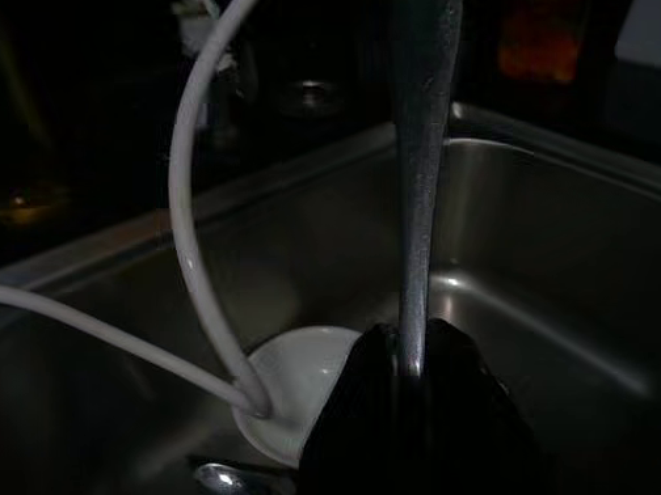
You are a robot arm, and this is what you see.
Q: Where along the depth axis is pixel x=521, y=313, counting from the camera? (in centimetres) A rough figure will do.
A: approximately 47 cm
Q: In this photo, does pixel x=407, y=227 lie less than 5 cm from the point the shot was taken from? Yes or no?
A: no
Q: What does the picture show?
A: A dimly lit metal sink holding a round white dish, with white tubing, metal utensils and a black object in the foreground.
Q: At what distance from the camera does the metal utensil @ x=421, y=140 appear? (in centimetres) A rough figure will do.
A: approximately 10 cm
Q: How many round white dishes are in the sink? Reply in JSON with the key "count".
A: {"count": 1}
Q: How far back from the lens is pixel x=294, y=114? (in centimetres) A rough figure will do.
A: approximately 45 cm
